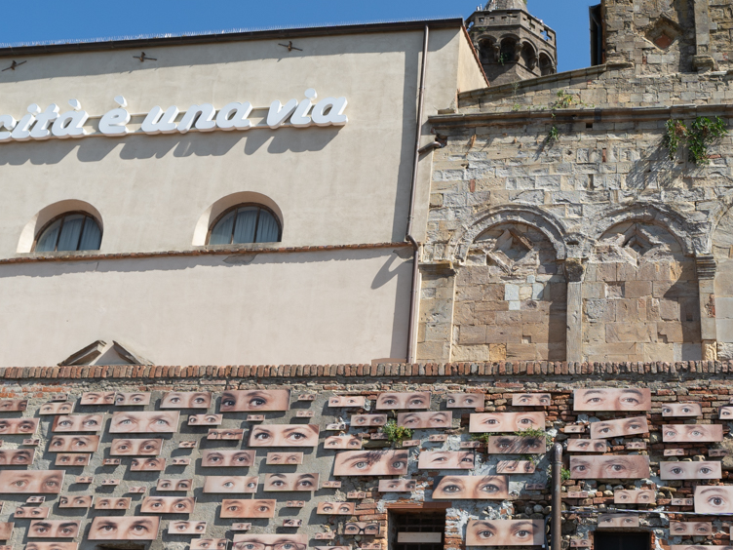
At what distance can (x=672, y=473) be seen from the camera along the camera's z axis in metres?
7.38

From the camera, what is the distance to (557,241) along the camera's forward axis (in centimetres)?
1281

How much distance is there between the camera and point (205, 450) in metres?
8.57

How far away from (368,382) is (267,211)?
21.0 feet

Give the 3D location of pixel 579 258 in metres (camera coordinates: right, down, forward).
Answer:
(3.07, -0.23, 12.56)

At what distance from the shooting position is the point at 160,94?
15.7m

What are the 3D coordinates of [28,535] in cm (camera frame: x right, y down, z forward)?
(-302, 241, 859)

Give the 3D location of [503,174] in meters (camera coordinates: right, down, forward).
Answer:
(2.11, -1.50, 13.53)

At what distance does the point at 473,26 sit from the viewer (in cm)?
2693

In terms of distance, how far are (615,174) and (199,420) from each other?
24.3 feet

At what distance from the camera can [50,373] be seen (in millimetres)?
9406

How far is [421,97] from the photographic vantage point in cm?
1444

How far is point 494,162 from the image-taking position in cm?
1367

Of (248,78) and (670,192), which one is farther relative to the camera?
(248,78)

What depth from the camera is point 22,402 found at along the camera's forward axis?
9.32 metres

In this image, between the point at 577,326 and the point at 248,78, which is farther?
the point at 248,78

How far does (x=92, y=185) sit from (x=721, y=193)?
9671 millimetres

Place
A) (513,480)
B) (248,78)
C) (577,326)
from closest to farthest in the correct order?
(513,480) < (577,326) < (248,78)

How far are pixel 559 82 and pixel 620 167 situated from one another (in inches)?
74.3

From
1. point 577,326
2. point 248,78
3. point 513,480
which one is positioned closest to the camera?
point 513,480

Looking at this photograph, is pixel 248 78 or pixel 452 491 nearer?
pixel 452 491

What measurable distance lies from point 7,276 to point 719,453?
11.2 metres

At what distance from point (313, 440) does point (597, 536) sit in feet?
9.07
